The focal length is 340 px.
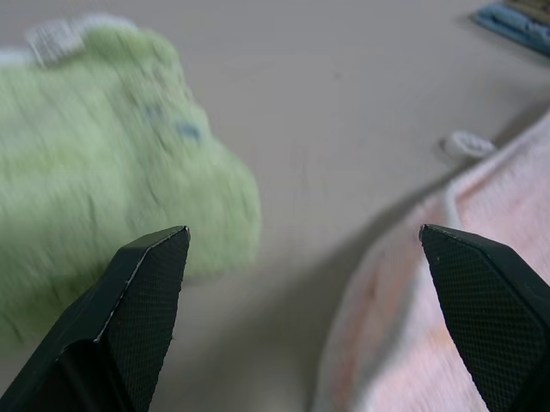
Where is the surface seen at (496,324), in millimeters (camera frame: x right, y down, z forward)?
(46, 24, 69)

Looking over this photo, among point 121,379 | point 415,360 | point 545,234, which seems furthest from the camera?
point 545,234

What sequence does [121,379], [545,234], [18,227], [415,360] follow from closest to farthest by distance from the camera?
[121,379] < [18,227] < [415,360] < [545,234]

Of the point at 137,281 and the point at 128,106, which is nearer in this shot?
the point at 137,281

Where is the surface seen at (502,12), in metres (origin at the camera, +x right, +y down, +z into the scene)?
(0.337, -0.291, 0.495)

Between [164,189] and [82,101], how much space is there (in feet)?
0.206

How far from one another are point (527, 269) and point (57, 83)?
191 millimetres

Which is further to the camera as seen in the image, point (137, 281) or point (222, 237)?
point (222, 237)

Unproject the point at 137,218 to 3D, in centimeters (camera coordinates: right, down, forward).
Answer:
(-4.9, 0.4, 11.9)

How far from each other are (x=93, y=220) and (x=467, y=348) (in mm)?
115

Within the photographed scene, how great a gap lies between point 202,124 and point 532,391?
14.7 cm

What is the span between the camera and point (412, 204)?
0.700 ft

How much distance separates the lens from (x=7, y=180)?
11.0 centimetres

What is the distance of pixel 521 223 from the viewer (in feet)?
0.688

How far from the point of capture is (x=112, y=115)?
0.144m

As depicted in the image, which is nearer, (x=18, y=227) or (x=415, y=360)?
(x=18, y=227)

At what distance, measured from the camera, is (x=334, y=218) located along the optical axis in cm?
19.6

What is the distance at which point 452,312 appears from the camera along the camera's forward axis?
3.41 inches

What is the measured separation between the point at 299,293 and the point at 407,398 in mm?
60

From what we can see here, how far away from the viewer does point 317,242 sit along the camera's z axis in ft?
0.599

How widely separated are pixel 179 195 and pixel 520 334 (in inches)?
4.38

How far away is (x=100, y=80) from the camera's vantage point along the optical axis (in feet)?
0.533

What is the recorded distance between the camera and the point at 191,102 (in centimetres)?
16.9
